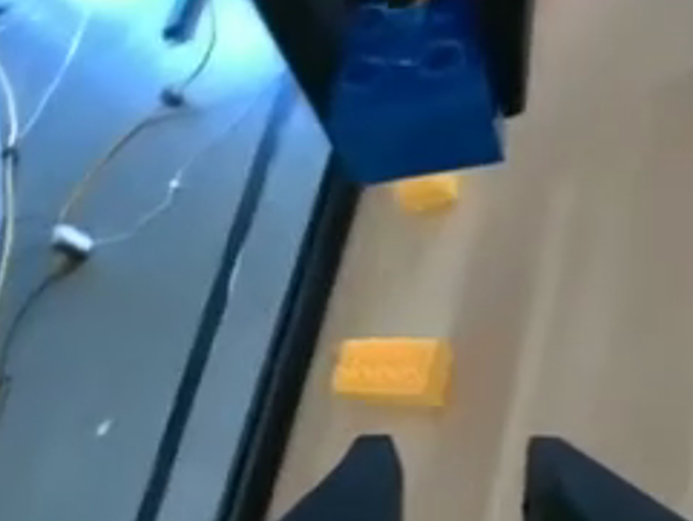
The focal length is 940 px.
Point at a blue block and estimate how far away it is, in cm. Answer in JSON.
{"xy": [412, 116], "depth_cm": 18.5}
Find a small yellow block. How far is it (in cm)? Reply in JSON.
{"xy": [395, 367], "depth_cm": 50.2}
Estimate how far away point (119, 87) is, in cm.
314.4
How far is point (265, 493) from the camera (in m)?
0.539
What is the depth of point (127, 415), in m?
2.179
